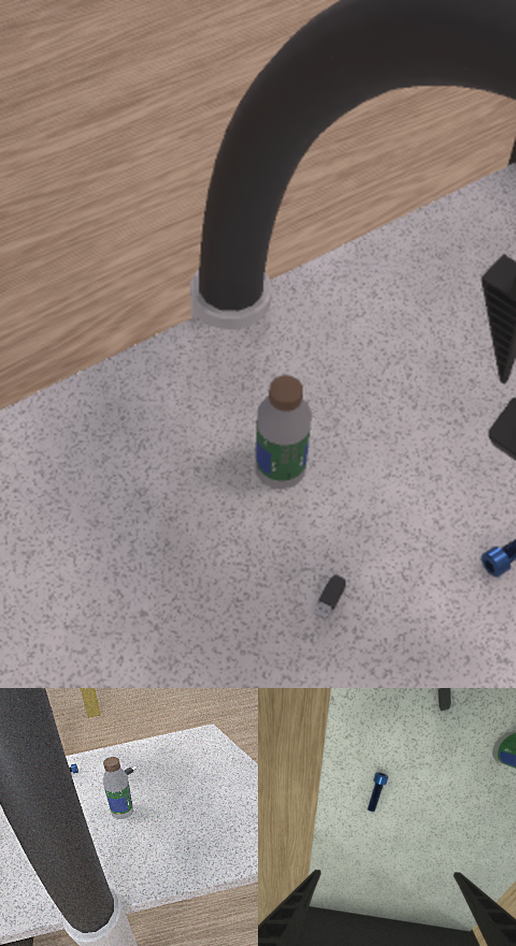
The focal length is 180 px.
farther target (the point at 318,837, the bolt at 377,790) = the point at 318,837
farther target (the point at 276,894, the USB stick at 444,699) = the point at 276,894
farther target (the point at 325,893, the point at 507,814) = the point at 325,893
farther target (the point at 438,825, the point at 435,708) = the point at 438,825
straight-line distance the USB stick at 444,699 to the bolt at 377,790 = 16.9 centimeters
